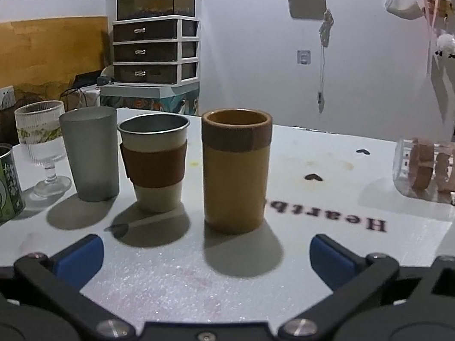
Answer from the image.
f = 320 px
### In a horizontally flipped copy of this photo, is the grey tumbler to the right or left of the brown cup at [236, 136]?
right

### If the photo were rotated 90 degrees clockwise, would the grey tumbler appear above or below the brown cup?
above

